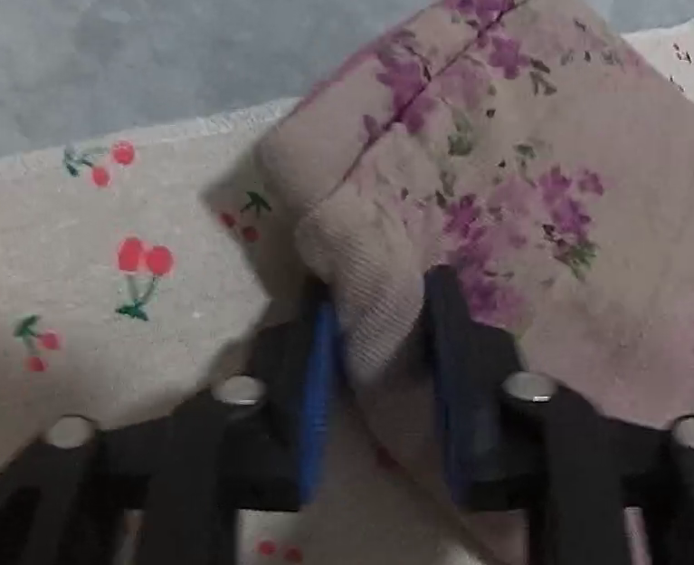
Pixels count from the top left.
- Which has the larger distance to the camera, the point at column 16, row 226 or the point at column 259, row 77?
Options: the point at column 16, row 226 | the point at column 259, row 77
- the point at column 259, row 77
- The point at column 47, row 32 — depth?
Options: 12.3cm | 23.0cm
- 12.3cm
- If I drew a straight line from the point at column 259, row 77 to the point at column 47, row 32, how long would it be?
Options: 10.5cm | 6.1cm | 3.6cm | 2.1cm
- 6.1cm
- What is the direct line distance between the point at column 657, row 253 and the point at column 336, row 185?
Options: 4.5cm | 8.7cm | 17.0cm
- 8.7cm
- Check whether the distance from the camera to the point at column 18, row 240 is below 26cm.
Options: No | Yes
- Yes
